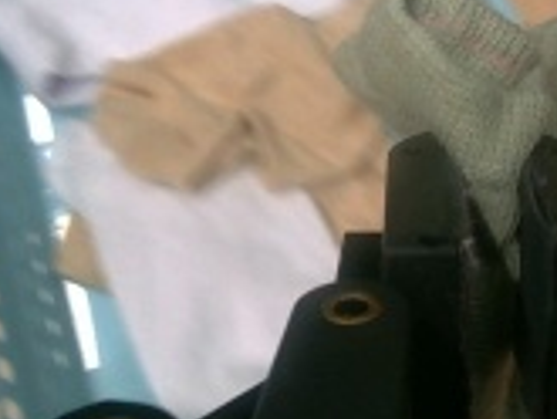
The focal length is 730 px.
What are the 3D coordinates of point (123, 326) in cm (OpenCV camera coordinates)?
(-5.7, 4.4, 29.6)

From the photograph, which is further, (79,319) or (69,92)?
(69,92)

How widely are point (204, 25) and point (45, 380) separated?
15.6 cm

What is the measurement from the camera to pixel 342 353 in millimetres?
67

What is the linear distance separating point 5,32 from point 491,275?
28.3 centimetres

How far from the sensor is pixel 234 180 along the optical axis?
28.1 cm

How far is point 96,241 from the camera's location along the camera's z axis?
0.286m

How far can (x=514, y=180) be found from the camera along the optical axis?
9.2cm

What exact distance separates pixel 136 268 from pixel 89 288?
33 mm

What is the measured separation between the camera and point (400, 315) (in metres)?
0.071

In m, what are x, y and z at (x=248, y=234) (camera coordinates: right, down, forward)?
(-0.010, 0.009, 0.278)

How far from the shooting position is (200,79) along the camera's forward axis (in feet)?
1.019

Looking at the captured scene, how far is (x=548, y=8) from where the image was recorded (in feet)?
1.079

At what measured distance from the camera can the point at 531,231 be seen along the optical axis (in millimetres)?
84

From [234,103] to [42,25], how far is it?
105 millimetres

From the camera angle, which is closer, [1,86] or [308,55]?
[308,55]

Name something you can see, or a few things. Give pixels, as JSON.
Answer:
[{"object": "green sock", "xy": [538, 96]}]

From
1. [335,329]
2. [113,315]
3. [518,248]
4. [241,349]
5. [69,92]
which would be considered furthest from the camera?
[69,92]
